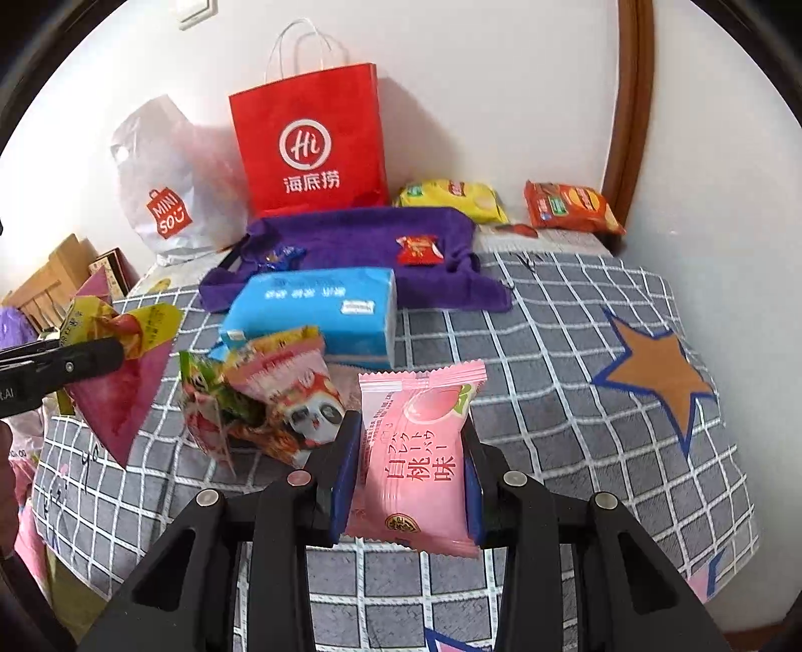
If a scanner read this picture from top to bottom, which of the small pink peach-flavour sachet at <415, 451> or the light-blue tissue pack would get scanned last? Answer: the small pink peach-flavour sachet
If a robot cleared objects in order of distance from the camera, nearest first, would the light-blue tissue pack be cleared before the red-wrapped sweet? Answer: yes
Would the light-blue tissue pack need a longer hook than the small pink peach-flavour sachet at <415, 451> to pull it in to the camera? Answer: yes
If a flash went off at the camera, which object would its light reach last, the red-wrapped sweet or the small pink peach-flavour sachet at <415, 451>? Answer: the red-wrapped sweet
